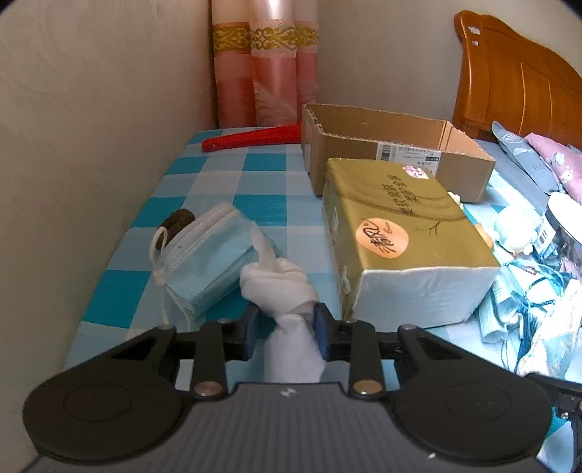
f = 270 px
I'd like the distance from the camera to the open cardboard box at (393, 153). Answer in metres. 0.245
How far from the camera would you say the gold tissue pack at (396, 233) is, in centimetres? 14.4
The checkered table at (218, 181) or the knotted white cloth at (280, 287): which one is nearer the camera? knotted white cloth
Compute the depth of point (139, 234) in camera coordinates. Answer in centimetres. 24.0
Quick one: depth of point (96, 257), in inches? 7.7
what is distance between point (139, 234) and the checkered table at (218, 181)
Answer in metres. 0.116
